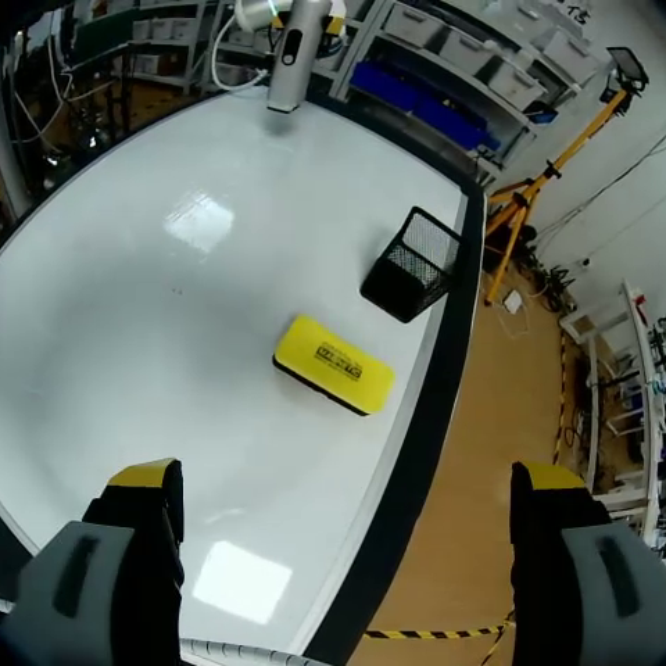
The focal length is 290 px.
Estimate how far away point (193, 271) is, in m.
0.27
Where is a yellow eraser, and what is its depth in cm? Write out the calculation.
Position in the image: (317, 357)
Edges: (283, 336), (387, 397)
Size in the image = sqrt((387 - 283)^2 + (397 - 336)^2) = 121 px
Real size: about 11.2 cm
Depth = focal length * real size / size in the image = 290 * 11.2 / 121 = 26.8 cm
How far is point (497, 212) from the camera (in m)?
1.88
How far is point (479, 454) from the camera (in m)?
1.27
